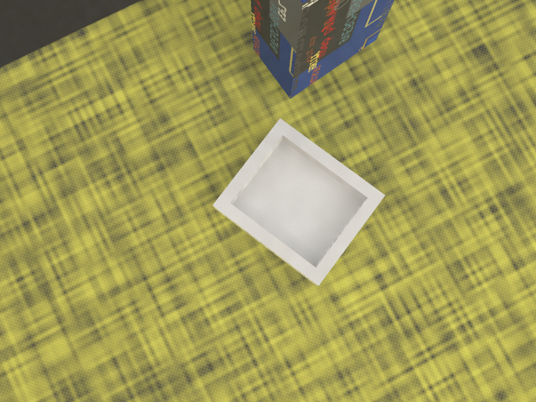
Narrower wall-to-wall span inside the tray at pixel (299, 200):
5.7 cm
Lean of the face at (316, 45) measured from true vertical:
0 deg
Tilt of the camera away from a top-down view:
8 deg
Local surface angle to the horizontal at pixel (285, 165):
0 deg
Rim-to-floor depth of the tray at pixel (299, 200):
1.4 cm
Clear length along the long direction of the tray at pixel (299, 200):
6.9 cm
